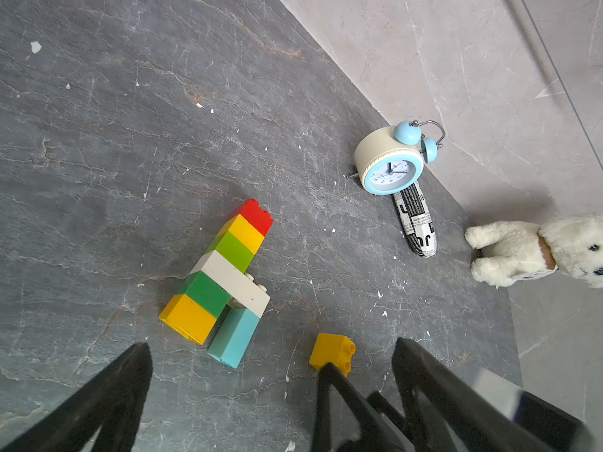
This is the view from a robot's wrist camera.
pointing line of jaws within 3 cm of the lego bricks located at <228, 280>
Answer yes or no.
no

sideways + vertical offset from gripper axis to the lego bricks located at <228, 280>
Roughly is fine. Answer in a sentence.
The gripper should go 4 cm to the left and 5 cm down.

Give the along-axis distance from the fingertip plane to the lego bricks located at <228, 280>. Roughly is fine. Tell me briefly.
Looks like 10 cm.

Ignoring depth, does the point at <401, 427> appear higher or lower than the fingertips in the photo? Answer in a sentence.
The point at <401, 427> is lower in the photo.

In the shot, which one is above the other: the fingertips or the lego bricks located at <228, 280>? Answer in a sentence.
The lego bricks located at <228, 280> appears above the fingertips in the shot.

